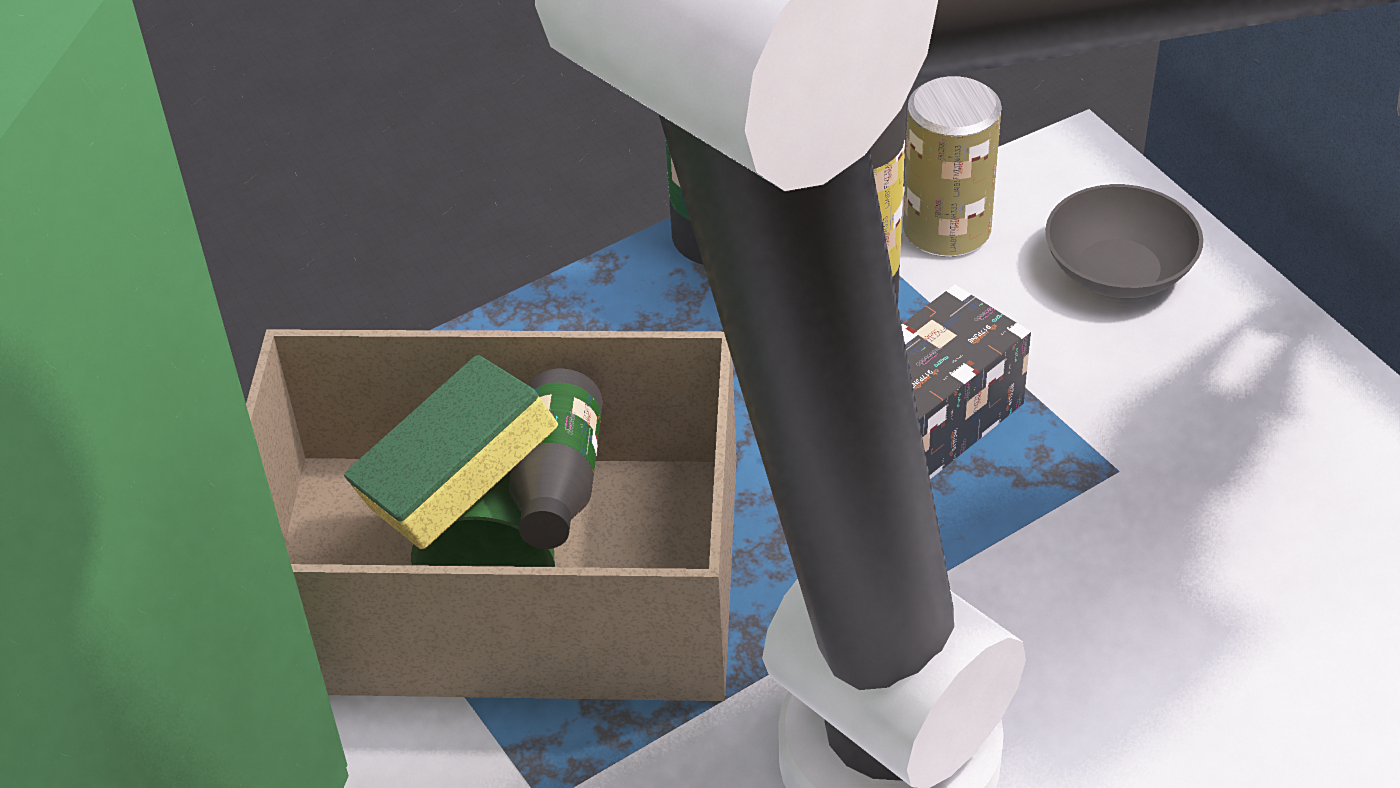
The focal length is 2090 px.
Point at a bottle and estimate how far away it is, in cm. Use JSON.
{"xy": [558, 459], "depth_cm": 125.5}
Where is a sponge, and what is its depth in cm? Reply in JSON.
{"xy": [451, 450], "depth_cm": 124.3}
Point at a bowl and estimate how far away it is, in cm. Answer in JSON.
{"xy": [1123, 239], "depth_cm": 154.9}
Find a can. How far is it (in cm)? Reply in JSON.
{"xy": [951, 165], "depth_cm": 148.1}
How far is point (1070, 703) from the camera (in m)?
1.27
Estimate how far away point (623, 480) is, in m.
1.40
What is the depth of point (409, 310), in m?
2.41
